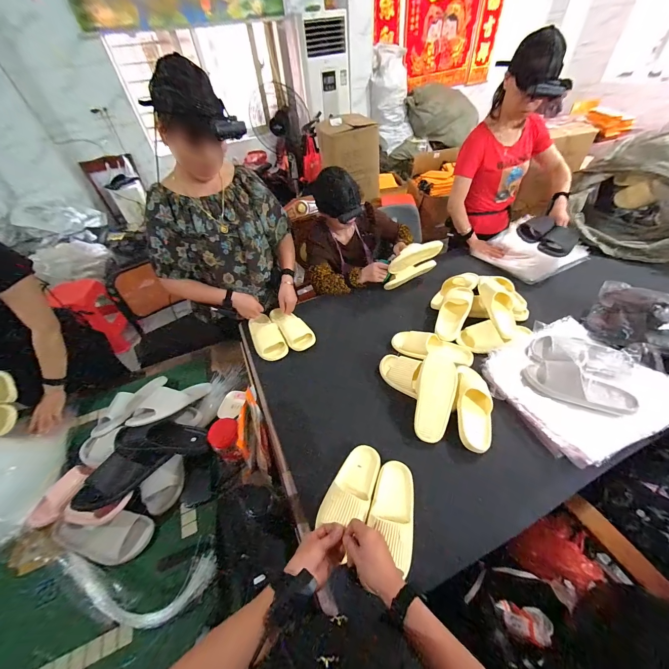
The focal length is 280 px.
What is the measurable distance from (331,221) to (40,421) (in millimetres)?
1237

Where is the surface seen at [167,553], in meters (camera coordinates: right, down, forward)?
(-0.413, 0.543, 0.702)

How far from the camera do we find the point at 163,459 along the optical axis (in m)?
0.789

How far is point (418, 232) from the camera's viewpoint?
6.242 ft

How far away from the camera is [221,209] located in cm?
94.2

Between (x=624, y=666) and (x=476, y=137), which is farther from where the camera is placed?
(x=476, y=137)

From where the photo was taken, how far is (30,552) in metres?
0.686

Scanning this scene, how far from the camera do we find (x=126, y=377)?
1.039m

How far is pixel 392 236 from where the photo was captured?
55.30 inches

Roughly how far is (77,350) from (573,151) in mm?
2766

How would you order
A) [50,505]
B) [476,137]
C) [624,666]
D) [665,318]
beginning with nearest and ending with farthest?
[624,666]
[50,505]
[665,318]
[476,137]

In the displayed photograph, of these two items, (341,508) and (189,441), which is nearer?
(341,508)

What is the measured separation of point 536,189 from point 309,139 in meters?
1.856

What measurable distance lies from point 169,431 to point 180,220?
0.642 m

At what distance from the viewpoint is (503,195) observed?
4.137ft

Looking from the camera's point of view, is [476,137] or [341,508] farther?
[476,137]

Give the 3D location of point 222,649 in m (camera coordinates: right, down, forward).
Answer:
(-0.153, 0.429, 0.387)

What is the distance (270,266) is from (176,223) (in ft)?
1.188

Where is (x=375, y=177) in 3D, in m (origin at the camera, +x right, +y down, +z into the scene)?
(0.331, -1.255, 2.272)

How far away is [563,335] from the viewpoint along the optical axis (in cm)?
91.7

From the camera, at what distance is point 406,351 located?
3.085ft

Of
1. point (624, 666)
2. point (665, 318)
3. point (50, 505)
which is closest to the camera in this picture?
point (624, 666)

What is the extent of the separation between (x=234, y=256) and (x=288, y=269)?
224mm
